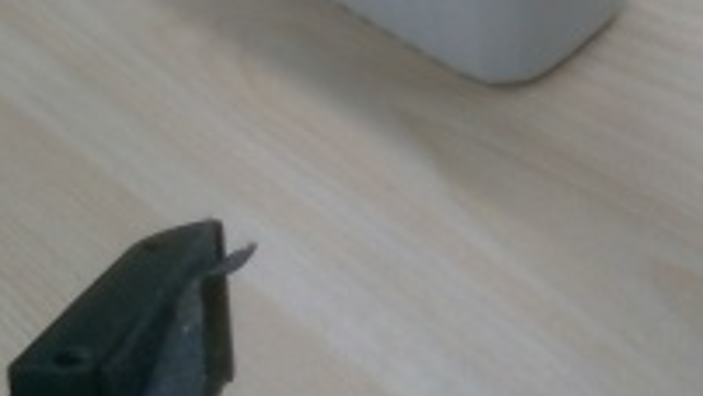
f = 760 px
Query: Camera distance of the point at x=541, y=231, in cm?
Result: 20 cm
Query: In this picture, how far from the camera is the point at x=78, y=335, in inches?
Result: 3 in
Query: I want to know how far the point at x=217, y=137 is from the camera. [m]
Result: 0.24 m
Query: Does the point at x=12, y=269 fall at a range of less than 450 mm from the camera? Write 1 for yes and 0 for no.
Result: 1
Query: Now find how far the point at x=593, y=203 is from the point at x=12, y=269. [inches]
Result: 6 in
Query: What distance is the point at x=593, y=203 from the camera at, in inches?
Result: 8 in
